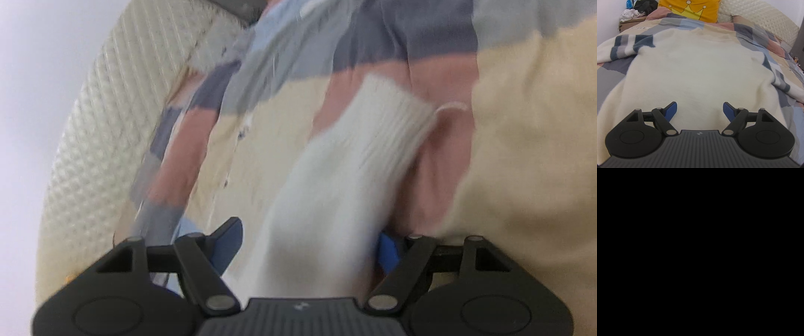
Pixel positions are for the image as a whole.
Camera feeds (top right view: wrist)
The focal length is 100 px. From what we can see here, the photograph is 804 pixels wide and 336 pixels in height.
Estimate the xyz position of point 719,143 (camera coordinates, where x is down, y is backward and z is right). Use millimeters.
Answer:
(38, -50, 12)

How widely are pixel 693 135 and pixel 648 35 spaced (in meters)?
0.431

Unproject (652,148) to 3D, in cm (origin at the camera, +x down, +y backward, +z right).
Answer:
(3.9, -4.1, -2.7)

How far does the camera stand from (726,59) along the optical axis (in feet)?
1.042

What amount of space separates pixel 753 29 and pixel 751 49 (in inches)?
11.89

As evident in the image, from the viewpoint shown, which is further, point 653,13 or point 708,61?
point 653,13

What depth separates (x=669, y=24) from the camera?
0.569 m

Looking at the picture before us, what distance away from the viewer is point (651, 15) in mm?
613

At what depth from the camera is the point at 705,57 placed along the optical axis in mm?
308

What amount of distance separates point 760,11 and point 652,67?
1199 mm

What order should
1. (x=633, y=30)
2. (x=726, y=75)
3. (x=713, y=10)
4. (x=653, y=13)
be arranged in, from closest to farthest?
(x=726, y=75)
(x=633, y=30)
(x=653, y=13)
(x=713, y=10)

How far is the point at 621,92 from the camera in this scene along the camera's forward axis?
14.8 cm

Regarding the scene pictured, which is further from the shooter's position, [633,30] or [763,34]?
[763,34]

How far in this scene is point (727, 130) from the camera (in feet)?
0.205

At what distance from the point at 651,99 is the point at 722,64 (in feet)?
0.742

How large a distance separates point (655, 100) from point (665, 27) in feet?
1.732

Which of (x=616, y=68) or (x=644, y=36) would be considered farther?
(x=644, y=36)

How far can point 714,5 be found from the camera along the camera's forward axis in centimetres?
71.8

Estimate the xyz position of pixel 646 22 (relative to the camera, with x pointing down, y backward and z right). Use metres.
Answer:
(-0.454, -0.573, -0.410)

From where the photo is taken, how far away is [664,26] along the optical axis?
528mm

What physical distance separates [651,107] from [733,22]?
1026mm

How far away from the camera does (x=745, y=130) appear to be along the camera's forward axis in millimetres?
57

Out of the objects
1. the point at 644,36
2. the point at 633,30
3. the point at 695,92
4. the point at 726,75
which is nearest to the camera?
the point at 695,92
